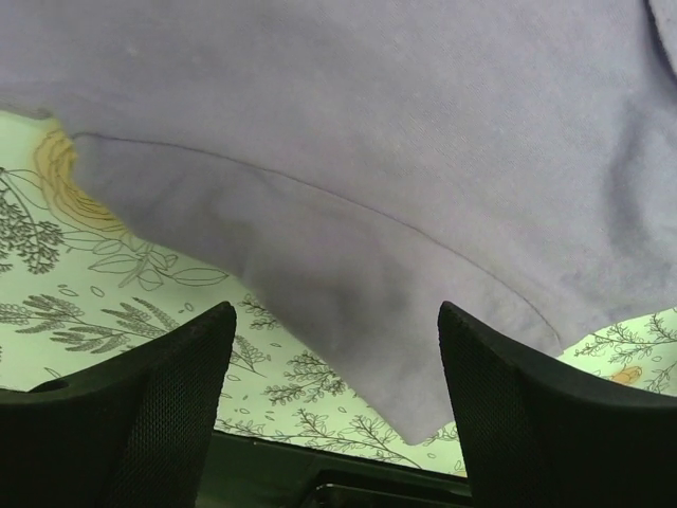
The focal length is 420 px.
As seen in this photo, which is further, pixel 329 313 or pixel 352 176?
pixel 329 313

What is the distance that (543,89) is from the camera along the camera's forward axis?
5.85 inches

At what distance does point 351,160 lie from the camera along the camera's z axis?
0.487 feet

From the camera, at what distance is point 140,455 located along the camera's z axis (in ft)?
0.26

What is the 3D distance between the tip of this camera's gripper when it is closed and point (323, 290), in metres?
0.02

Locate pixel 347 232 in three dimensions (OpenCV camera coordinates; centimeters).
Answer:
(0.3, -1.0, 16.1)

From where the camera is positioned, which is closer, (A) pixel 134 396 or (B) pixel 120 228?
(A) pixel 134 396

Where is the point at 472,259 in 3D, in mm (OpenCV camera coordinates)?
(58, 0, 180)

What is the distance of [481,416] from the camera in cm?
10.4

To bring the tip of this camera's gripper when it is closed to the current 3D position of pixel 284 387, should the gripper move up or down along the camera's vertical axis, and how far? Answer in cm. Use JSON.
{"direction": "down", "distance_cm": 4.4}

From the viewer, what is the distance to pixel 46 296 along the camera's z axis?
0.16m

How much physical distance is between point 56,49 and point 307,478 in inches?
9.33

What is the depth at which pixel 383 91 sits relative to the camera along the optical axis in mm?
139

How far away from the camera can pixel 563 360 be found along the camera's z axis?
0.23 meters

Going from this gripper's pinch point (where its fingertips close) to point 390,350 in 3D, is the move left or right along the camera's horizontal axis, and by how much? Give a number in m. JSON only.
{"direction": "right", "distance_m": 0.026}

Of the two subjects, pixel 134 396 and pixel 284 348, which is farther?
pixel 284 348

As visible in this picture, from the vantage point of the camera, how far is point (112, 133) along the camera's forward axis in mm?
130

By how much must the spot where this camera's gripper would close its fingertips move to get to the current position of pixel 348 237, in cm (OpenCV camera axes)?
(0.5, -2.7, 1.3)

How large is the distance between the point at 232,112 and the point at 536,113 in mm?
110

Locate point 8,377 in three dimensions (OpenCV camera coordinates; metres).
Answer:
(-0.139, 0.050, 0.173)

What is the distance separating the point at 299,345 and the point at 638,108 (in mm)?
169

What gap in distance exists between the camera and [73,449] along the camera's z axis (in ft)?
0.20

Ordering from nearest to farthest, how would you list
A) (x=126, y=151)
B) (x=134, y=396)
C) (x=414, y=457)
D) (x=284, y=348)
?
1. (x=134, y=396)
2. (x=126, y=151)
3. (x=284, y=348)
4. (x=414, y=457)

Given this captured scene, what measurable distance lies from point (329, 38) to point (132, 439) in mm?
120

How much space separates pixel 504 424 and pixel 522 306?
124 mm

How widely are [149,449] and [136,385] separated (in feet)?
0.05

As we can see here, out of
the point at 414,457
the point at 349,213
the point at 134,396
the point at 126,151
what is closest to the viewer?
the point at 134,396
